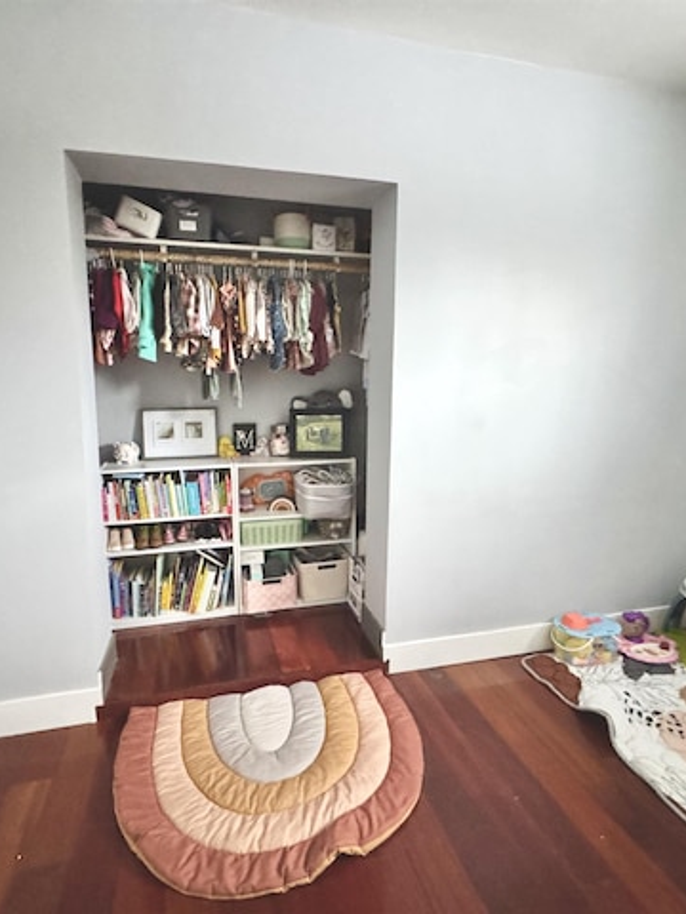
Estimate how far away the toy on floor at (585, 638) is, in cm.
225.0
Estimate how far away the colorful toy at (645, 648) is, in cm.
222.9
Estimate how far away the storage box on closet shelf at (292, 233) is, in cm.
223.6
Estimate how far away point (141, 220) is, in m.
2.045
